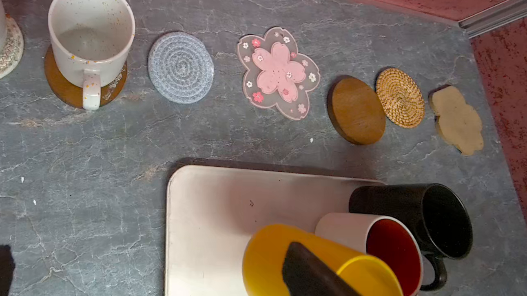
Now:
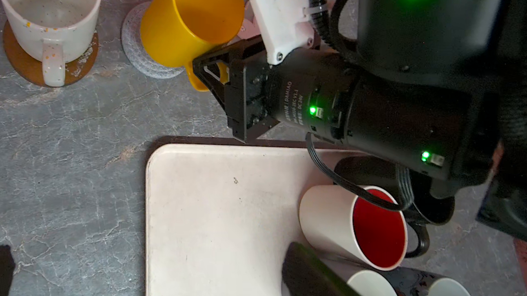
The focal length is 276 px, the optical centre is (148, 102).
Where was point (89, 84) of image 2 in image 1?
[118, 107]
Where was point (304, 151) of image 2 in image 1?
[320, 178]
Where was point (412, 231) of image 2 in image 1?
[428, 264]
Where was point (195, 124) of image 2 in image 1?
[214, 148]
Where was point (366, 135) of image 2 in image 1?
moved
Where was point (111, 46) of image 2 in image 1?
[138, 72]
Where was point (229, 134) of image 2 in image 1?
[246, 158]
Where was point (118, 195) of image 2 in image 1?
[141, 210]
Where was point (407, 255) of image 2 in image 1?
[424, 287]
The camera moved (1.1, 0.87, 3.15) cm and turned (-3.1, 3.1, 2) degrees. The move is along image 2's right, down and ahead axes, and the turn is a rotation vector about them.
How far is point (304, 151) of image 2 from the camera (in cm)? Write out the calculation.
Match in image 1: (320, 178)
Lens distortion: small
Without the rotation = (320, 178) rotated by (3.1, -3.1, -2) degrees = (300, 155)
Disparity in x = 300 - 304 = -4 px, too small to triangulate
Depth by eye ≈ 40.1 cm
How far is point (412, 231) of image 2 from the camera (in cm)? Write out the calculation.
Match in image 1: (428, 264)
Lens distortion: small, but non-square pixels can throw off triangulation
Depth by eye ≈ 33.9 cm
